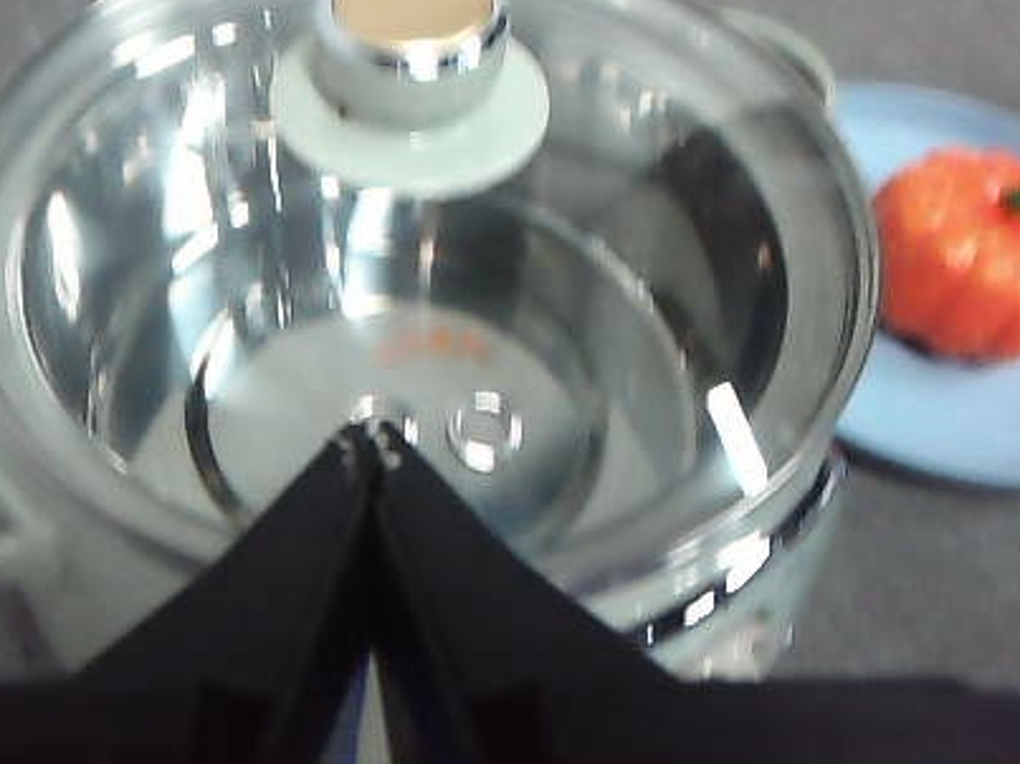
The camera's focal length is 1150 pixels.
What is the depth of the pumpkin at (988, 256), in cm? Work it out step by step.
Real span ≈ 8.1 cm
Endpoints: (988, 150), (988, 363)
Span in the image = 363 - 150 = 213 px
Distance = focal length × real span / span in the image = 1150 × 8.1 / 213 = 43.7 cm
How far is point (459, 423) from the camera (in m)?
0.389
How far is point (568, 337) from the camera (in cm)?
39.3
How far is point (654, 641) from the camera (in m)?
0.240
